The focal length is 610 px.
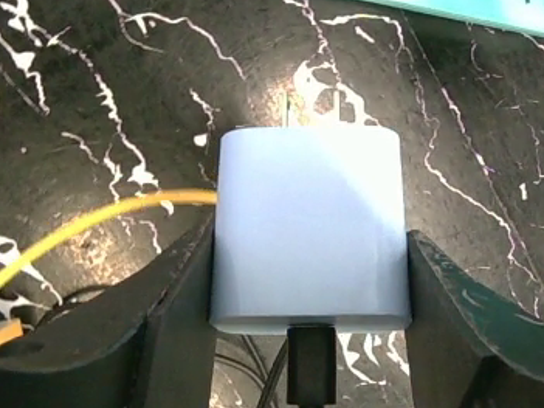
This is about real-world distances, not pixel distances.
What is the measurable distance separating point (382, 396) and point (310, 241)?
21.1cm

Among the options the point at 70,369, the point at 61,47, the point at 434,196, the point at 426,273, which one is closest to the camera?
the point at 70,369

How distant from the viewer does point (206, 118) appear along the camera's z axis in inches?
10.96

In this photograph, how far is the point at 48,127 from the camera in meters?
0.27

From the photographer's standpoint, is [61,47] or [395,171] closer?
[395,171]

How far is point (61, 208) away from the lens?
278 mm

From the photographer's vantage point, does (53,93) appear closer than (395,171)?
No

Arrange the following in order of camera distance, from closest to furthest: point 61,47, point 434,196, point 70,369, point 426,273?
point 70,369
point 426,273
point 61,47
point 434,196

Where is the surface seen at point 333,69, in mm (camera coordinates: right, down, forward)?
(29, -64, 281)

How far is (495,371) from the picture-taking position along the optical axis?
7.2cm

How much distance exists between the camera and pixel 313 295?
12.1cm

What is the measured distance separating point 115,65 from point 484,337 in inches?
8.98

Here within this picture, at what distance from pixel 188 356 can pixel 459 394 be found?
4.5 cm

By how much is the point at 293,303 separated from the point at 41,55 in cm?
19.8

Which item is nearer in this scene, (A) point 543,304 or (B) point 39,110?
(B) point 39,110

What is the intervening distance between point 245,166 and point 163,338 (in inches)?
2.06

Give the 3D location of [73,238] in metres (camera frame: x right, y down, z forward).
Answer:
(-0.088, 0.015, 0.280)

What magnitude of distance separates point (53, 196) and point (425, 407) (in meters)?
0.21

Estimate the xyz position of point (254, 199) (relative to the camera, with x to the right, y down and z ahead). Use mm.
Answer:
(-3, -1, 129)

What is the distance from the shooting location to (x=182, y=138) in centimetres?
27.9

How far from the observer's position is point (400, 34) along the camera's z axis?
28.2 cm

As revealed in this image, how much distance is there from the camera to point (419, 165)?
0.960 feet

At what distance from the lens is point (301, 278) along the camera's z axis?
0.400 feet
